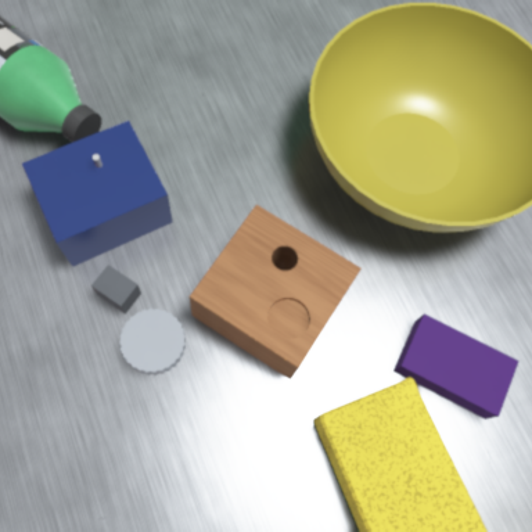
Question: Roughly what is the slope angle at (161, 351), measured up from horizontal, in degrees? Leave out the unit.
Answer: 0

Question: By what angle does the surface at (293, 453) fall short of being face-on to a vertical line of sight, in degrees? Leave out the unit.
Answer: 0

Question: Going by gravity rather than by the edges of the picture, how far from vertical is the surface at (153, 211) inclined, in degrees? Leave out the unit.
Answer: 0

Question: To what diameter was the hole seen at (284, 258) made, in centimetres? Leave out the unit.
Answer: 1.9

